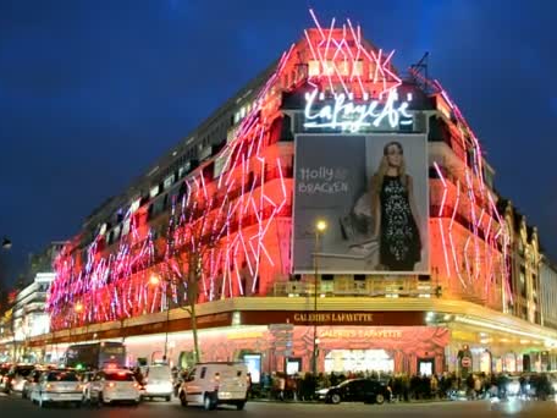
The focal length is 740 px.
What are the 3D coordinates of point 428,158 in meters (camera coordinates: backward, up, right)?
(-51.40, 3.53, 10.41)

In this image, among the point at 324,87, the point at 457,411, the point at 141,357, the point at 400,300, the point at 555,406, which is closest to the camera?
the point at 457,411

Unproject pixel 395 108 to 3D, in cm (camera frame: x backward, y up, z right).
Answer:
(-5242, 715, 827)

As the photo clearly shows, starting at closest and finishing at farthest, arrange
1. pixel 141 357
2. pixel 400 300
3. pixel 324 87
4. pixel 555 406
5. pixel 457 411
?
pixel 457 411
pixel 555 406
pixel 400 300
pixel 324 87
pixel 141 357

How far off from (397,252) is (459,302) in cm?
517

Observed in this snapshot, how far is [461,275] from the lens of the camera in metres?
52.0

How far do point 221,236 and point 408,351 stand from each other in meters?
16.8

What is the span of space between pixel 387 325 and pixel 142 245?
3541 centimetres

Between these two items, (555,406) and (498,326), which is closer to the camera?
(555,406)

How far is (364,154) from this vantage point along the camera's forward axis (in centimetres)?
5116

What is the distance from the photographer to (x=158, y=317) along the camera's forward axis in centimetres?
6145

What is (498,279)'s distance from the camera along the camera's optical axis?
64250 millimetres

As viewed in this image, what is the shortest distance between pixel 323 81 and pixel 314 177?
9526 millimetres

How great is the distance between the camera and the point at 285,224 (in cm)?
5134

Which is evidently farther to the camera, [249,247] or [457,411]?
[249,247]

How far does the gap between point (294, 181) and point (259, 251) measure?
5.47 m

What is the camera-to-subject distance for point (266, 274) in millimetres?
51261

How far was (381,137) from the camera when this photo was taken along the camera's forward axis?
168ft

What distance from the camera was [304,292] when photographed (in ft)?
161

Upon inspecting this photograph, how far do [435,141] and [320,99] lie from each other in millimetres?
8715

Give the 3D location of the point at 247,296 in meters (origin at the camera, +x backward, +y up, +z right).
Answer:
(-50.84, -5.99, -2.14)

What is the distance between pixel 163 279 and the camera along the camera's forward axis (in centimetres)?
5856
